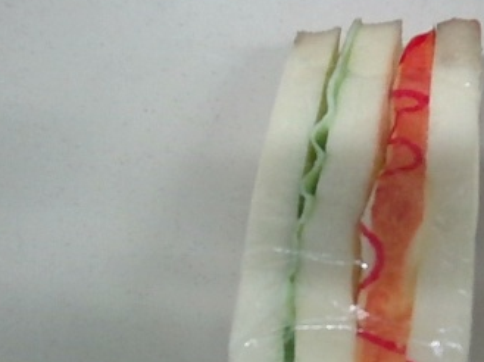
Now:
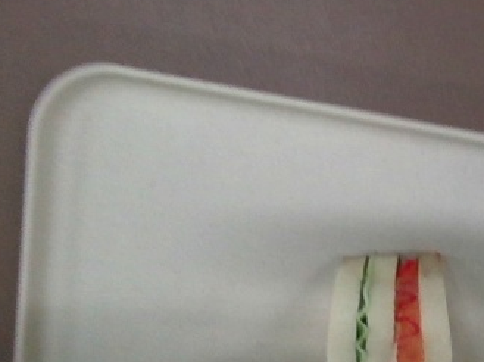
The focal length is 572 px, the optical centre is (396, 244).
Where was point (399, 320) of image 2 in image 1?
[382, 170]
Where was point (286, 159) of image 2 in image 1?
out of view
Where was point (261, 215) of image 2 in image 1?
[178, 42]
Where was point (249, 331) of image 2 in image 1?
[180, 224]
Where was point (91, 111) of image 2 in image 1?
out of view
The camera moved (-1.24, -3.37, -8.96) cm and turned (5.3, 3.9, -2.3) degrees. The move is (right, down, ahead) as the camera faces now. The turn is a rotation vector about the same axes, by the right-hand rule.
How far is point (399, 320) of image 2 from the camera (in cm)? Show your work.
Match in image 1: (382, 170)
Lens distortion: small
With the camera's turn undone = (382, 170) rotated by (-5.3, -3.9, 2.3) degrees = (345, 222)
Shift in y = 222 - 320 = -98 px
Pixels from centre = 222 - 244 = -22 px
Depth = (focal length * move down - pixels from centre * move ahead) / shift = (572 * (-3.37) - (-22) * (-8.96)) / (-98) = (-1927.64 - 197.12) / (-98) = -2124.76 / (-98) = 21.7 cm
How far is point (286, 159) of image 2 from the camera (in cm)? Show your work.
Match in image 1: out of view, so can't triangulate
Depth: about 25.3 cm
